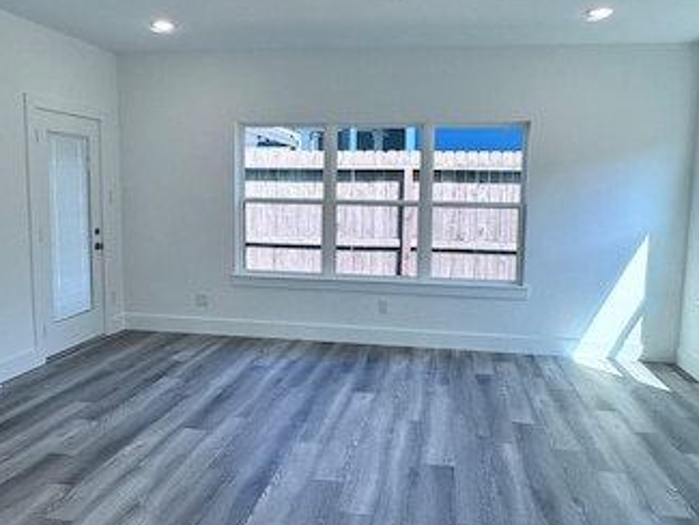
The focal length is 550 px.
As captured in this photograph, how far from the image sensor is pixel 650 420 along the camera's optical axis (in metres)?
3.46

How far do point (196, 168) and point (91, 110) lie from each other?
3.27ft

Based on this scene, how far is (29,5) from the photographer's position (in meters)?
3.68

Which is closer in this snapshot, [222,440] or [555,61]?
[222,440]

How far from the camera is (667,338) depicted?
4.64 metres

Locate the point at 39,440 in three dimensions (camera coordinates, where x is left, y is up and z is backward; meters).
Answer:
(1.71, -0.97, -3.09)

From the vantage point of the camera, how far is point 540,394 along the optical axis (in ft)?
12.7

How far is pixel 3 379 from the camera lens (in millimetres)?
3960

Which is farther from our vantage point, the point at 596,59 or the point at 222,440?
the point at 596,59

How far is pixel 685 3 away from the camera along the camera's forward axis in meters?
3.36

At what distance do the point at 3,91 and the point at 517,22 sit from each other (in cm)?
367

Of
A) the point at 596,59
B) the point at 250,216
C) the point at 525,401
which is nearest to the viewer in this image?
the point at 525,401

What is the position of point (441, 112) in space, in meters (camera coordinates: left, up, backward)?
(-0.81, 1.31, -4.72)

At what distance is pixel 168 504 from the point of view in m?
2.49

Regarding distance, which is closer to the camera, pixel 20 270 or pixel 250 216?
pixel 20 270

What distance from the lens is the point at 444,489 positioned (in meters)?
2.64

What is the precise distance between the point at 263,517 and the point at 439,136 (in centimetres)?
349

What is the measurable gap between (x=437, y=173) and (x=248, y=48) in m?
2.02

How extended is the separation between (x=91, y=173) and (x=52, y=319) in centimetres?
131

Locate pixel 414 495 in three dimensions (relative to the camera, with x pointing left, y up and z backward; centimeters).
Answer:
(-30, -108, -258)

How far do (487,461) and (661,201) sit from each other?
288 centimetres

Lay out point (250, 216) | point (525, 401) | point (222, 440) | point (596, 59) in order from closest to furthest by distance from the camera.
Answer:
1. point (222, 440)
2. point (525, 401)
3. point (596, 59)
4. point (250, 216)

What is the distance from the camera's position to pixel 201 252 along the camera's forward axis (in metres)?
5.24
